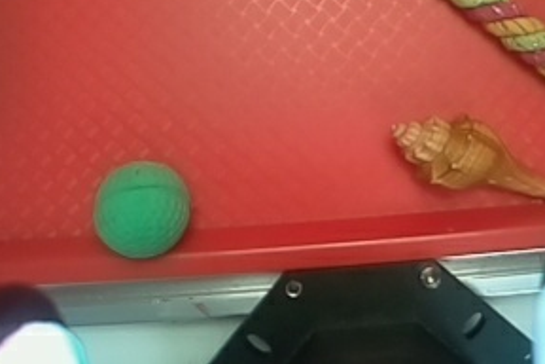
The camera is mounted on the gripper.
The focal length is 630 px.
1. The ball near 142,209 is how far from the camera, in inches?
About 9.4in.
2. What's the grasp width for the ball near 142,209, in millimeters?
Best guess: 37mm.
